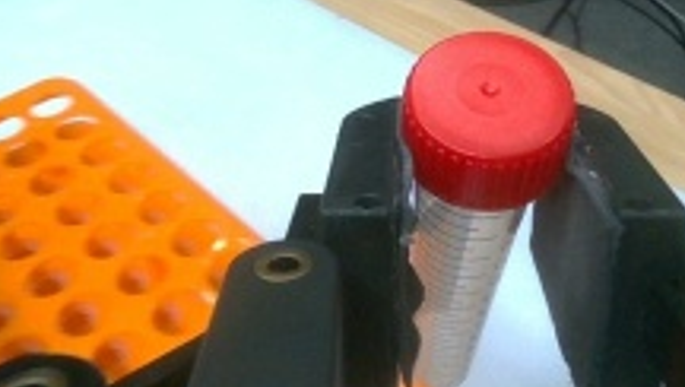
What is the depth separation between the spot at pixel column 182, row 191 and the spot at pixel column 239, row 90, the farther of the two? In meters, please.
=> 0.120 metres
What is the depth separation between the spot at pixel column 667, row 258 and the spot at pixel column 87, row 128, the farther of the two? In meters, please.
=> 0.246 metres
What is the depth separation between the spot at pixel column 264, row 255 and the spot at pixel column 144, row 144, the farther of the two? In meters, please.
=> 0.229 metres
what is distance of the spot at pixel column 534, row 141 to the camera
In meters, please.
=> 0.078 metres
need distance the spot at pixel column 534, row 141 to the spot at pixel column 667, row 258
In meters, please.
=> 0.019 metres
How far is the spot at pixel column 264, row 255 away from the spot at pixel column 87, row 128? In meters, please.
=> 0.272 metres
